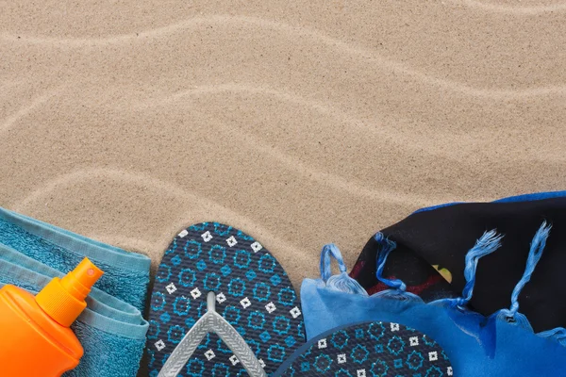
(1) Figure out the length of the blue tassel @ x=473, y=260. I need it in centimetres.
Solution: 5.6 cm.
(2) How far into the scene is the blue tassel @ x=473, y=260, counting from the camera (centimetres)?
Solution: 61.4 cm.
